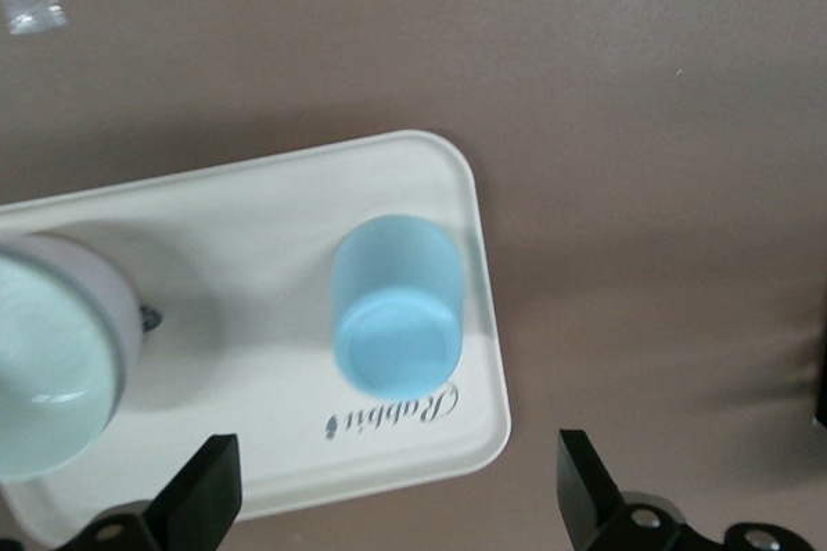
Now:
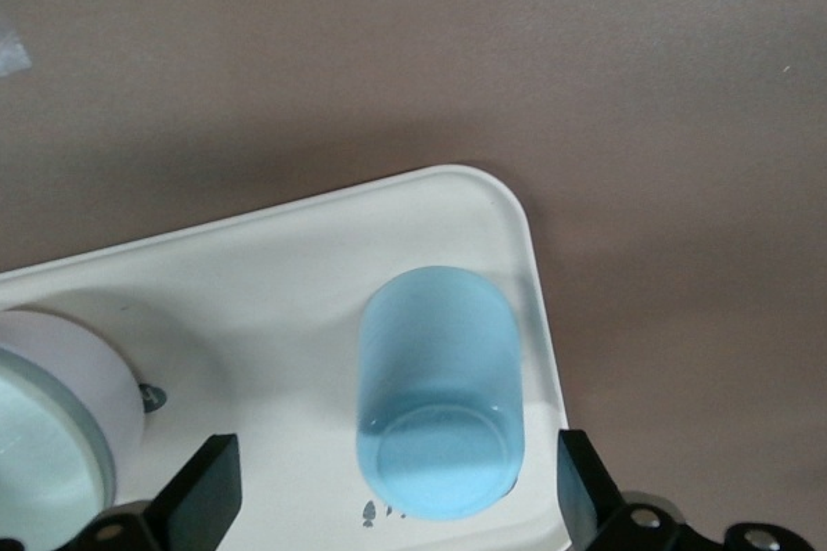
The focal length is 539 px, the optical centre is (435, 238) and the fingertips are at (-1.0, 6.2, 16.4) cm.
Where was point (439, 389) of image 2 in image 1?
[398, 294]
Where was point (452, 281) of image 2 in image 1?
[411, 225]
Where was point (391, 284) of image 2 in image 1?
[360, 227]
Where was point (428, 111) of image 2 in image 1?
[398, 86]
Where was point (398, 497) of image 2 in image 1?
[363, 378]
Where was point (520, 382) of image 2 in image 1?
[462, 311]
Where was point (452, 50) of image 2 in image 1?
[420, 38]
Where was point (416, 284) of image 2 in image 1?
[381, 226]
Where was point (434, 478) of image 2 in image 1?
[391, 364]
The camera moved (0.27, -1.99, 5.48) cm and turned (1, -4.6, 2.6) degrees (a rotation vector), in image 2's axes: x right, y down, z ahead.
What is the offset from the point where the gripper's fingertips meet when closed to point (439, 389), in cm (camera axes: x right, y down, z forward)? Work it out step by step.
In image 1: (398, 294)
Lens distortion: small
Corrected for the turn = (398, 294) rotated by (-1, 4.6, -2.6) degrees = (444, 304)
Shift in y = 304 − 389 = -85 px
Pixels from centre = 304 − 238 = 66 px
Depth = (focal length × move down − pixels from centre × move ahead) / shift = (539 × (-1.99) − 66 × 5.48) / (-85) = (-1072.61 − 361.68) / (-85) = -1434.29 / (-85) = 16.9 cm
Right of the camera = (x − centre x) × depth / focal length = (439 − 435) × 16.9 / 539 = 0.1 cm
Down from the camera = (y − centre y) × depth / focal length = (389 − 238) × 16.9 / 539 = 4.7 cm
From the fingertips = (right, down, depth) − fingertips = (0.1, 4.7, 16.9) − (-1.0, 6.2, 16.4) = (1.1, -1.5, 0.5) cm
If I closed now, would that point be between the fingertips? maybe
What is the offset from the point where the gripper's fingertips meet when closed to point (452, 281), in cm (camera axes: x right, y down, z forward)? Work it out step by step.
In image 1: (411, 225)
Lens distortion: small
Corrected for the turn = (411, 225) rotated by (-1, 4.6, -2.6) degrees = (454, 235)
Shift in y = 235 − 281 = -46 px
Pixels from centre = 235 − 238 = -3 px
Depth = (focal length × move down − pixels from centre × move ahead) / shift = (539 × (-1.99) − (-3) × 5.48) / (-46) = (-1072.61 − (-16.44)) / (-46) = -1056.17 / (-46) = 23.0 cm
Right of the camera = (x − centre x) × depth / focal length = (452 − 435) × 23.0 / 539 = 0.7 cm
Down from the camera = (y − centre y) × depth / focal length = (281 − 238) × 23.0 / 539 = 1.8 cm
From the fingertips = (right, down, depth) − fingertips = (0.7, 1.8, 23.0) − (-1.0, 6.2, 16.4) = (1.7, -4.4, 6.6) cm
If I closed now, would that point be between the fingertips? no
